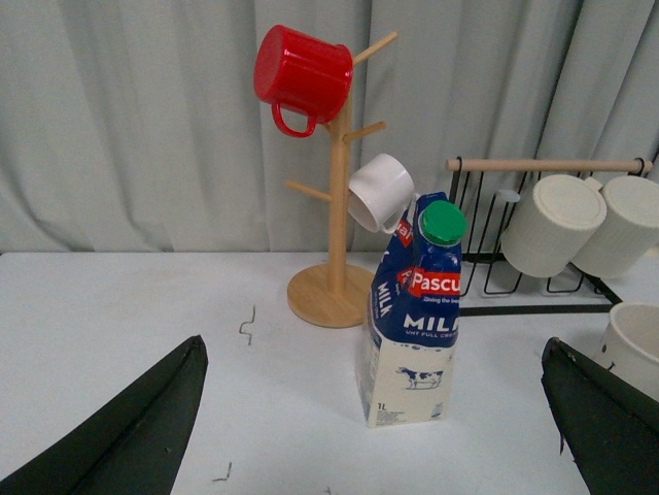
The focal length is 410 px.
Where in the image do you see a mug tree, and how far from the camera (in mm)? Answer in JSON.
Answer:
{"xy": [327, 299], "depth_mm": 509}

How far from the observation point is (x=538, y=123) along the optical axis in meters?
0.531

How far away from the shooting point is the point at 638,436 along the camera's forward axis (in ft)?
0.237

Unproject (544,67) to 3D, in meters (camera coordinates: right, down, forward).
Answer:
(0.257, -0.222, 0.487)

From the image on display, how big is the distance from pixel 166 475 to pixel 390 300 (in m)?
0.259

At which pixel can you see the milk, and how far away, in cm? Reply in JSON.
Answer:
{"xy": [409, 330], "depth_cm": 30.0}

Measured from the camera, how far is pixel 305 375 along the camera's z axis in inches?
16.68

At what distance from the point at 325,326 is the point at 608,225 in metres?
0.324

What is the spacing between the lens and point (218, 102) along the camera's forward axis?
481 mm

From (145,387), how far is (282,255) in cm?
54.8

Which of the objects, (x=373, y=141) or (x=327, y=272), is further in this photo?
(x=327, y=272)

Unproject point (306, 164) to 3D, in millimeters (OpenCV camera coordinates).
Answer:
(-29, -113, 521)

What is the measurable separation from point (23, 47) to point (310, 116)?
327 mm

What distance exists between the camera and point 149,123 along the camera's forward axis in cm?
48.2

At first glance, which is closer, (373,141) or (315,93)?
(315,93)

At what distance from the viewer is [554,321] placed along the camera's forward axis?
50.4cm

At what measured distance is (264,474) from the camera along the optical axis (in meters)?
0.331

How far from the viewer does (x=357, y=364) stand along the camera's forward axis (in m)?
0.437

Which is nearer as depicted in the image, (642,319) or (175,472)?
(175,472)
